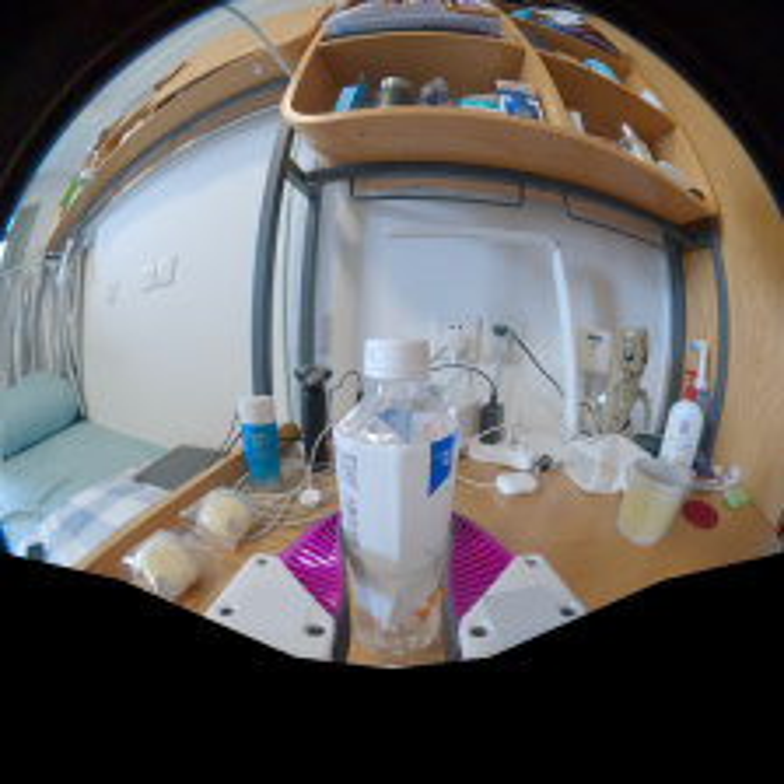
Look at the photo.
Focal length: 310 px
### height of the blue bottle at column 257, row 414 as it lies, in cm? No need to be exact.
12

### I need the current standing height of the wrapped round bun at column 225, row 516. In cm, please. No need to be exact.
5

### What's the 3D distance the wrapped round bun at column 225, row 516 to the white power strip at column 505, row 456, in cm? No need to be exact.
41

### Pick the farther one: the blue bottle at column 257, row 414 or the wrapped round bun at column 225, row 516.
blue bottle

